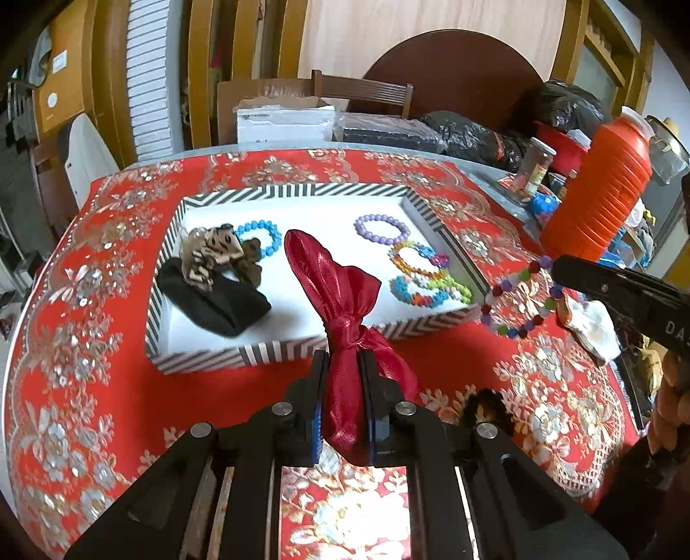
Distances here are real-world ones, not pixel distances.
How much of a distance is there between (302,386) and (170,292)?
0.183m

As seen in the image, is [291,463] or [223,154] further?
[223,154]

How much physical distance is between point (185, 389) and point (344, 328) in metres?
0.158

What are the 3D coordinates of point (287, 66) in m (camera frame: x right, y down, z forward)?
(-0.212, -0.819, 0.699)

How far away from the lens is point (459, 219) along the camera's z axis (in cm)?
41.4

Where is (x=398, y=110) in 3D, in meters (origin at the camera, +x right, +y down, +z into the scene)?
(0.211, -0.715, 0.866)

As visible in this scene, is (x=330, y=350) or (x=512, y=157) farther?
(x=512, y=157)

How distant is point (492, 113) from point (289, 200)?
4.271 ft

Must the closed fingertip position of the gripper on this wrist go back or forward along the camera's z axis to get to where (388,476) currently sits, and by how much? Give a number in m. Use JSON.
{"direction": "forward", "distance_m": 0.030}

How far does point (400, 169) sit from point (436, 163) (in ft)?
0.450

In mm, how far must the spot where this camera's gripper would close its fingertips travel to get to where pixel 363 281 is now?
40

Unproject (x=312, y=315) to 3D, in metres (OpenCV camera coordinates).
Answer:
(-0.030, 0.024, 0.244)

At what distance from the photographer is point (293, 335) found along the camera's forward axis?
22.7 cm

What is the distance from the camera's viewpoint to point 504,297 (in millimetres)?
305

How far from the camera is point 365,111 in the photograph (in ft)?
3.162

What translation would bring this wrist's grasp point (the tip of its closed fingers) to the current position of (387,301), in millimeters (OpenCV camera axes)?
(43, -22, 138)

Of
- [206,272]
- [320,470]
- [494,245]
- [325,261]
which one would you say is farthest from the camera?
[494,245]

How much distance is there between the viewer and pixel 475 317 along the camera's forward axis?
260 millimetres

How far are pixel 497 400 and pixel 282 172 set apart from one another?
18.40 inches

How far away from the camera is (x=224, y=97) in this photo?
27.66 inches

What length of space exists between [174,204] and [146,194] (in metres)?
0.093

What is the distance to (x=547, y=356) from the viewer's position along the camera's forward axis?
0.251 meters

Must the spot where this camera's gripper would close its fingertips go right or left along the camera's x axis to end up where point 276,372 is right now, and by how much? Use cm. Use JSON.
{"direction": "left", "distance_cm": 5.6}

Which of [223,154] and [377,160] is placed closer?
[223,154]

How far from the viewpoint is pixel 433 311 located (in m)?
0.266

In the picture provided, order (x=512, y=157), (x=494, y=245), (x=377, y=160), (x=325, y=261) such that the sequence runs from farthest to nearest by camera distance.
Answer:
1. (x=512, y=157)
2. (x=377, y=160)
3. (x=494, y=245)
4. (x=325, y=261)

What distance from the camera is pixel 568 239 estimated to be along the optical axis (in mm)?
319
